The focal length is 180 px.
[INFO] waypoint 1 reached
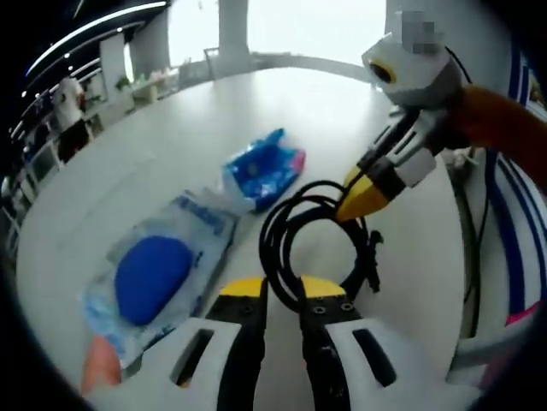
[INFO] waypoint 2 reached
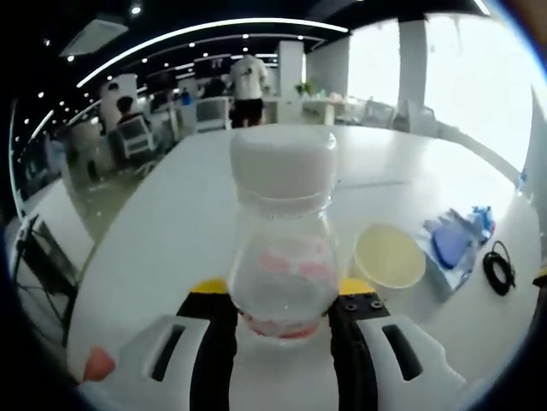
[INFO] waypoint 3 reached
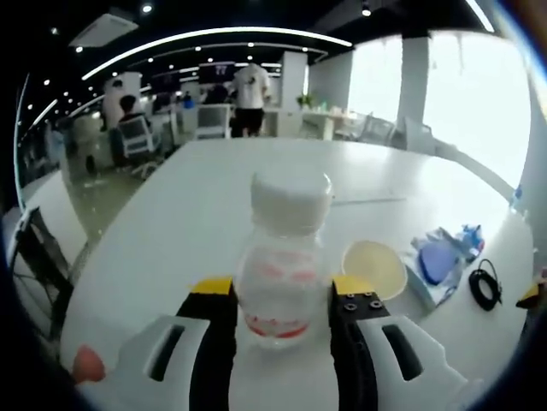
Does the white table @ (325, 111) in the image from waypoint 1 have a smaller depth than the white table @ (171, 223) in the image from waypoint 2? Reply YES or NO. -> NO
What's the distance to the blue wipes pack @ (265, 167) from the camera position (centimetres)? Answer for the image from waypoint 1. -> 24.9
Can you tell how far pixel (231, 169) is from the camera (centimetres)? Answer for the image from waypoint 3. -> 51.2
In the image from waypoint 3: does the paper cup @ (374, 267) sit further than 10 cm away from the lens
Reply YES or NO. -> YES
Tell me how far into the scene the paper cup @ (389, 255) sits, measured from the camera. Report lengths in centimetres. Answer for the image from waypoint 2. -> 14.3
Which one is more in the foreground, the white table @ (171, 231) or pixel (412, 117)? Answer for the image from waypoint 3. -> white table @ (171, 231)
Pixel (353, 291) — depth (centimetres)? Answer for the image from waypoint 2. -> 8.2
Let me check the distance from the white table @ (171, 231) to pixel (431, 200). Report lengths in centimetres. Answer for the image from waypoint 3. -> 70.5
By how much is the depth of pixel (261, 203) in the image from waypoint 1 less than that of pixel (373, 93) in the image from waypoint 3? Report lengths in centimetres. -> 275.0
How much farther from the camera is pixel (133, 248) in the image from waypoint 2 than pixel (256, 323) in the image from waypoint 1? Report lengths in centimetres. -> 15.8
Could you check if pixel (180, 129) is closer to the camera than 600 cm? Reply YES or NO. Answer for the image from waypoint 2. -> YES
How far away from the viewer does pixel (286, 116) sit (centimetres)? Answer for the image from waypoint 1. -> 42.0
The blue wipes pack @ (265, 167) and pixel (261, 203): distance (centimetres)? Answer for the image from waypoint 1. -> 6.5
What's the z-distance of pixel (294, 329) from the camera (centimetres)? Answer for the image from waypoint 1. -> 12.5
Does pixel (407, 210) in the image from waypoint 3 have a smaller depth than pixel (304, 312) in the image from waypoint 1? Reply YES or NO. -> NO
